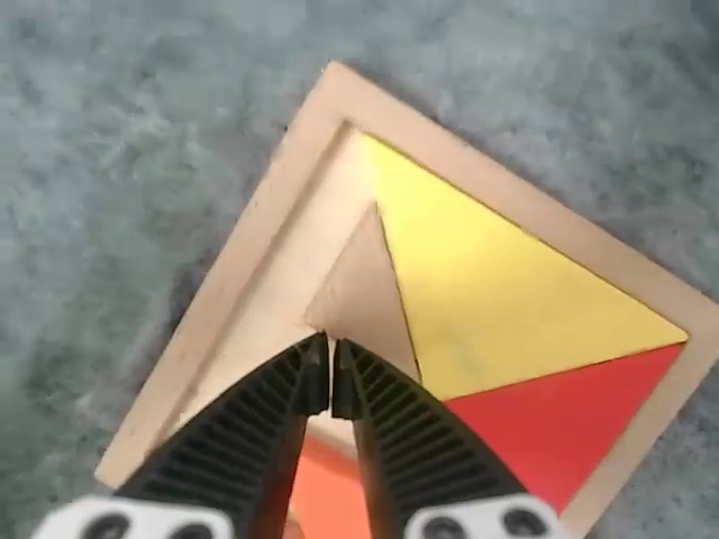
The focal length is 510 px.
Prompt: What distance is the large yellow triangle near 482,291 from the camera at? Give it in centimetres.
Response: Approximately 12.6 centimetres

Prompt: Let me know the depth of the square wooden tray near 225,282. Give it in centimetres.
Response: Approximately 12.6 centimetres

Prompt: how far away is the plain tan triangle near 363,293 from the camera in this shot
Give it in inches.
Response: Approximately 5.1 inches

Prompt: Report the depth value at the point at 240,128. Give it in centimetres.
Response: Approximately 12.6 centimetres

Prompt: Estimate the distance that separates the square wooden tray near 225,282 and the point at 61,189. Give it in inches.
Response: Approximately 1.9 inches

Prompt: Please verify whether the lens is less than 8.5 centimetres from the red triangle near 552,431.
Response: No

